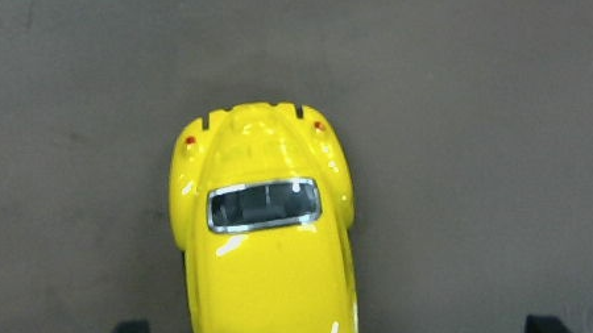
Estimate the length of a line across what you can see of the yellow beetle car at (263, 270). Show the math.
Physical span ≈ 4.0 cm
Edges: (186, 278), (350, 262)
Span in the image = √((350 − 186)² + (278 − 262)²) = 165 px
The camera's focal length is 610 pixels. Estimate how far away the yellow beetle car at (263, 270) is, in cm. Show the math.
Distance from the camera = focal length × physical span ÷ span in the image = 610 × 4.0 ÷ 165 = 14.8 cm
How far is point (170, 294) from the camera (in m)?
0.175
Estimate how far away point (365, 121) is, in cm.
17.3
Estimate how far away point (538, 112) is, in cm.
17.6
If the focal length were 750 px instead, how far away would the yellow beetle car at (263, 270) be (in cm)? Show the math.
Distance from the camera = focal length × physical span ÷ span in the image = 750 × 4.0 ÷ 165 = 18.2 cm
